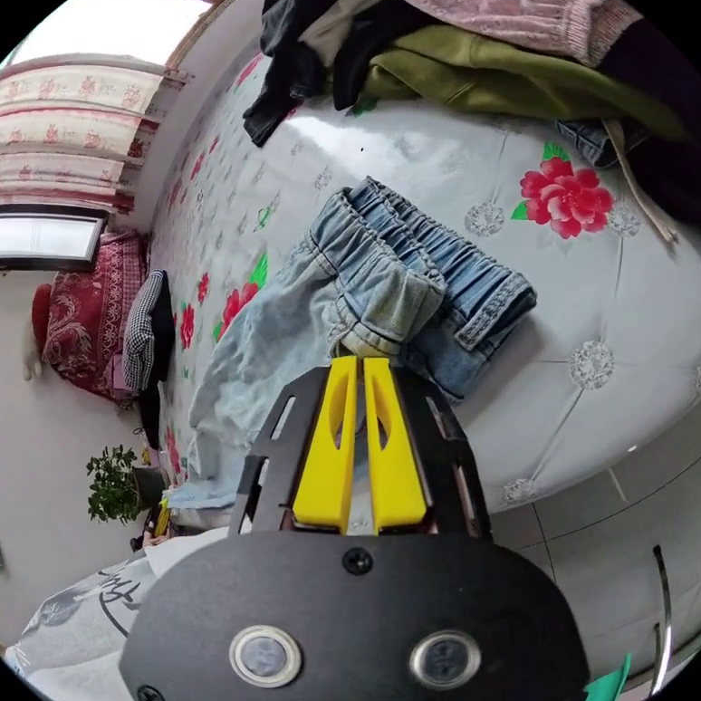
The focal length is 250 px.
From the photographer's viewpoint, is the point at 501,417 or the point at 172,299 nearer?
the point at 501,417

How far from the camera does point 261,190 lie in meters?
0.34

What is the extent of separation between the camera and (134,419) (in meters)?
1.03

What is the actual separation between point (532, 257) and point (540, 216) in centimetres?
3.1

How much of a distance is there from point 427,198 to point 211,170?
27.50 inches

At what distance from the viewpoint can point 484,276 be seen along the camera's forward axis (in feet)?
0.41

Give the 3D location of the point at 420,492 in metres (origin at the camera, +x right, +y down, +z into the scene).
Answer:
(0.019, 0.038, 0.061)

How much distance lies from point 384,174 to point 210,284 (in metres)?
0.39

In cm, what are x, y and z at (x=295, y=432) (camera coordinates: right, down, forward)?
(-1.8, 2.7, 8.0)

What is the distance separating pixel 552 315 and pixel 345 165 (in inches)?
9.55

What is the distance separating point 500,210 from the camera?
144 millimetres

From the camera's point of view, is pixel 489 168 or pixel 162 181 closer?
pixel 489 168

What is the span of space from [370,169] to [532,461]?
27.5 cm

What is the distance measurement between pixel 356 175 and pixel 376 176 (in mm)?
26

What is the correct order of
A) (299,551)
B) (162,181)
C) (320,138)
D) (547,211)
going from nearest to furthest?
(299,551)
(547,211)
(320,138)
(162,181)

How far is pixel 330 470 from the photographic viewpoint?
0.224 feet

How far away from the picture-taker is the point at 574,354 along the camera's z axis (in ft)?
0.37

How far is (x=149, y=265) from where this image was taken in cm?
107.9

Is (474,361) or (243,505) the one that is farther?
(474,361)

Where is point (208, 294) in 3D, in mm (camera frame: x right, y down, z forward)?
(-279, -113, 450)

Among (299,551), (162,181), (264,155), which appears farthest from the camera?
(162,181)

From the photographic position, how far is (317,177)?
0.26m

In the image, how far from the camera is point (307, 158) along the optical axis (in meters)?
0.28
